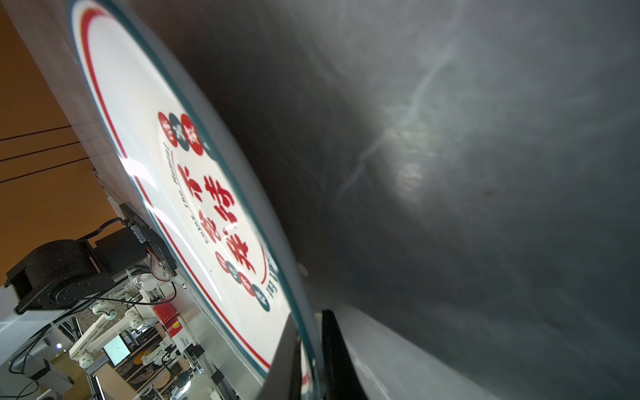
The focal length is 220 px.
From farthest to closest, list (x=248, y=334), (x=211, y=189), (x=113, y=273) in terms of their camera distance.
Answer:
(x=113, y=273), (x=248, y=334), (x=211, y=189)

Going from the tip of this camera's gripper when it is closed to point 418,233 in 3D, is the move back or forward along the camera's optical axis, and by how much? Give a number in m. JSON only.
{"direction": "back", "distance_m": 0.029}

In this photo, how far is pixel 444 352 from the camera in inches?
3.09

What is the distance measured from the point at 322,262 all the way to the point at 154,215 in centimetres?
22.9

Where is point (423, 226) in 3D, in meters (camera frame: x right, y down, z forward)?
(0.031, 0.009, 0.064)

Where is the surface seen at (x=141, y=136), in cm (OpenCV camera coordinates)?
(-12.2, -3.8, 16.0)

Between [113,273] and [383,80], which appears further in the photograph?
[113,273]

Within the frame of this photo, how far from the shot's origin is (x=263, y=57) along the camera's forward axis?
0.072 m

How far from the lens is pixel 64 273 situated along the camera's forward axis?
0.310m

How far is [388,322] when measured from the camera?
0.091m

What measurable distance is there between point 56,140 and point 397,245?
750mm

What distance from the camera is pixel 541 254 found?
0.160 feet

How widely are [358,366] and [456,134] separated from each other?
12.3 cm

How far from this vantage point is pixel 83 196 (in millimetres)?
569

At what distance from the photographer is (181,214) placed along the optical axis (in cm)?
18.6

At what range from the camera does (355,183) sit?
2.83 inches

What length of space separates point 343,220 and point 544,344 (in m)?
0.060

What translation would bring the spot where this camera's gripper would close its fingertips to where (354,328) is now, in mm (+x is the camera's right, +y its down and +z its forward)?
(21, 11, 15)

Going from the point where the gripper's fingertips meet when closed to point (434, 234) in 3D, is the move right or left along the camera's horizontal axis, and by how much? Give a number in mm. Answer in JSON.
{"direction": "right", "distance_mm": 35}

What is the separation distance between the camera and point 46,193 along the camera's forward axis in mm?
518

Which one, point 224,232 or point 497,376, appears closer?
point 497,376

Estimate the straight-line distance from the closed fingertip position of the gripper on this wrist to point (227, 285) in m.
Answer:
0.118

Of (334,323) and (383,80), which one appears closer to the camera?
(383,80)

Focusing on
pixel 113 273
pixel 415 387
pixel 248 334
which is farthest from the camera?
pixel 113 273

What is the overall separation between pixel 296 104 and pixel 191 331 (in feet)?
2.679

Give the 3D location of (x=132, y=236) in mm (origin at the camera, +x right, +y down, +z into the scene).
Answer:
(-311, 69, 389)

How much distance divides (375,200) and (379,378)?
0.097 m
